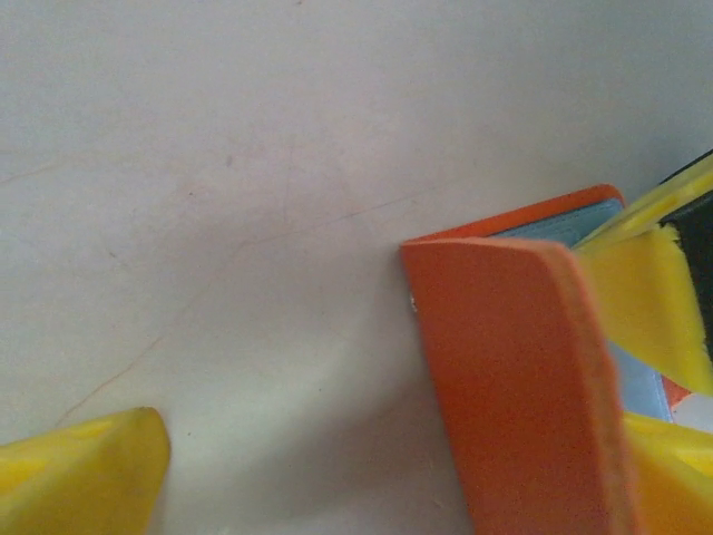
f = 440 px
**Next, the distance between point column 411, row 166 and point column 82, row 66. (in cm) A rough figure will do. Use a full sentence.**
The vector from point column 411, row 166 to point column 82, row 66 has a length of 8 cm.

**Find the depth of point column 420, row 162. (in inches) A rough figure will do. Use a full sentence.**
Measured from the camera, point column 420, row 162 is 4 in away.

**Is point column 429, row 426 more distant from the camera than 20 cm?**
no

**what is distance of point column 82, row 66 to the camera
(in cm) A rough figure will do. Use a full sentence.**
The range from the camera to point column 82, row 66 is 9 cm.

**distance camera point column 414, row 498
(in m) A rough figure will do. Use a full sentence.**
In this image, the depth of point column 414, row 498 is roughly 0.11 m.

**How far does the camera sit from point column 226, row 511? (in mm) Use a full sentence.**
Measured from the camera, point column 226, row 511 is 98 mm away.

